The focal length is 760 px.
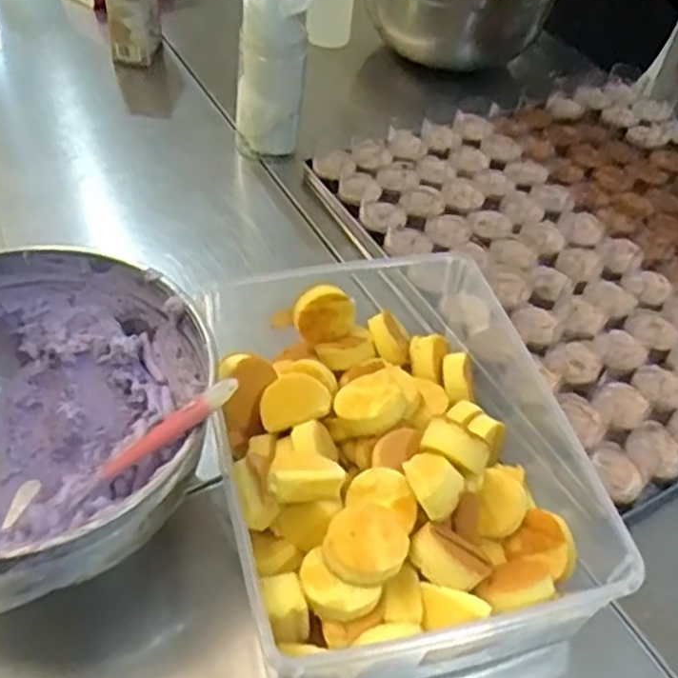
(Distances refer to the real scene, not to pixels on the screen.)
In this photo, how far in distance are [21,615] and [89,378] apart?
0.218 metres

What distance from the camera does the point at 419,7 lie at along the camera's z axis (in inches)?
47.30

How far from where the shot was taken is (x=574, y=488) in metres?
0.663

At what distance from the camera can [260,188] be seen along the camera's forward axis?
1.040 metres

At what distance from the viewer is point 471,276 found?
2.507 ft

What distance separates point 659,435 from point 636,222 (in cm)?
33.4

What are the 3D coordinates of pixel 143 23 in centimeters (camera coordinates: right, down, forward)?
(-29.4, -47.3, 112.1)

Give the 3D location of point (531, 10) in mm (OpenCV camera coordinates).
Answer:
(303, -515, 1185)

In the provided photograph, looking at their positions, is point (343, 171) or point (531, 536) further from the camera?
point (343, 171)

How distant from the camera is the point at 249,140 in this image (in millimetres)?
1039

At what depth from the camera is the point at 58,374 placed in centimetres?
68.9

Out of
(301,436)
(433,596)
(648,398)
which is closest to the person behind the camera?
(433,596)

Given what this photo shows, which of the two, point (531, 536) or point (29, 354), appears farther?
point (29, 354)

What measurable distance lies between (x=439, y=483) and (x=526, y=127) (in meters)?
0.685

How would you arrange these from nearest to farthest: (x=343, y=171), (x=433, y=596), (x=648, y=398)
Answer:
(x=433, y=596)
(x=648, y=398)
(x=343, y=171)

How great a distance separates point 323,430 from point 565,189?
21.23 inches

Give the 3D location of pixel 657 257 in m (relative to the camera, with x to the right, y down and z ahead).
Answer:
(0.387, -0.099, 0.925)

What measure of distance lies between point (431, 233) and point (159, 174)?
1.293 ft

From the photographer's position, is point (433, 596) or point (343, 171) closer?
point (433, 596)

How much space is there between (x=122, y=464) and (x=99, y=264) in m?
0.190

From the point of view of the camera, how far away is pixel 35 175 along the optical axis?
928 mm

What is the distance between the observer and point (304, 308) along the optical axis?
2.355 ft

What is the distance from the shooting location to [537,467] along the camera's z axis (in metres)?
0.704
